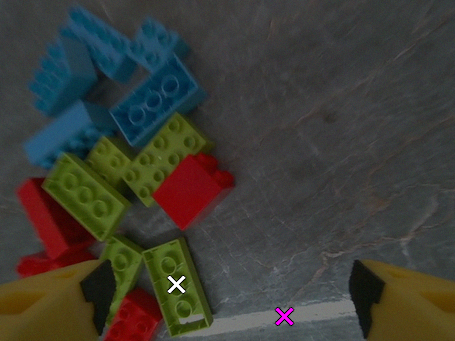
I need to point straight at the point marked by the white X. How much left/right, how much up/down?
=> Shift 3.9 centimetres to the left and 9.2 centimetres down.
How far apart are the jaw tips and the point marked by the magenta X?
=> The point marked by the magenta X is 12.0 centimetres away.
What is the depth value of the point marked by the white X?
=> The depth is 20.1 centimetres.
